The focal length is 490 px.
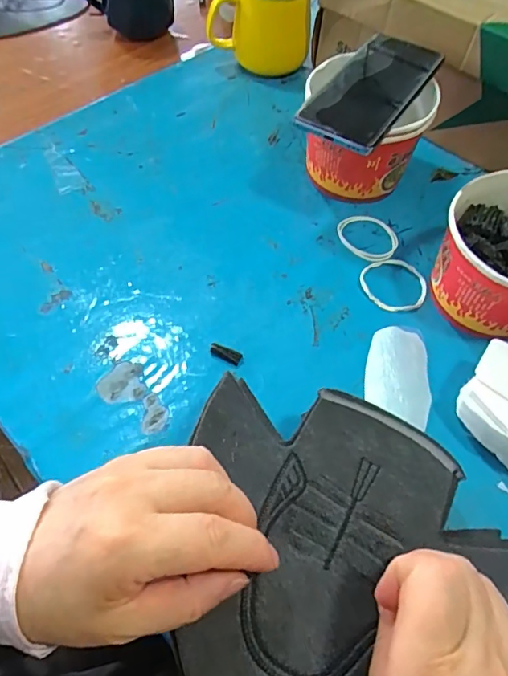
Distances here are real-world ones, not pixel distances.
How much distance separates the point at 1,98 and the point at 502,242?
23.03 inches

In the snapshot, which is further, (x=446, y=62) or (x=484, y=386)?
(x=446, y=62)

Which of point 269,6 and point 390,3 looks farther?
point 269,6

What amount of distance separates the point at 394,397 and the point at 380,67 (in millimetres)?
289

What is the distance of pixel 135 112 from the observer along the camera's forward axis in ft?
1.798

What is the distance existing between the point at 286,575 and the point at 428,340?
0.232 m

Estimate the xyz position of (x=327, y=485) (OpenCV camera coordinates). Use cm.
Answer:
(4.2, 8.4, 28.0)

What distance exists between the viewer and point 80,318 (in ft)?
1.326

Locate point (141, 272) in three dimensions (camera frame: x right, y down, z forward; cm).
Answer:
(-9.8, -5.7, 43.0)

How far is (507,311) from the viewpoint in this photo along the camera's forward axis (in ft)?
1.203

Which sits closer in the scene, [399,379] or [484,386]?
[484,386]

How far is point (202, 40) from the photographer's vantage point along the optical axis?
65.6 centimetres

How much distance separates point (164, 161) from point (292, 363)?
27.1 centimetres

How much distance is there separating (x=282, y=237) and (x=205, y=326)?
121mm

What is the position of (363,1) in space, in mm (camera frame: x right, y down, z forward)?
(110, -338, 491)

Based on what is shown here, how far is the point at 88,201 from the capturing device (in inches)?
18.83

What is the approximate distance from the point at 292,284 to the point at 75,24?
520 millimetres

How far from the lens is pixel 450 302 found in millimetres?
399

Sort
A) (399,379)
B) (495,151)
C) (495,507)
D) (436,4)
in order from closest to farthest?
(495,507) < (399,379) < (436,4) < (495,151)

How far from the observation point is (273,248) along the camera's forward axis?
0.449 metres

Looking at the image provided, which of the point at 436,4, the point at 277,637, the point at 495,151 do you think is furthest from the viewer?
the point at 495,151

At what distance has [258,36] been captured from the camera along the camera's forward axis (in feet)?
1.900

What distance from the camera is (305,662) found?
0.767 ft
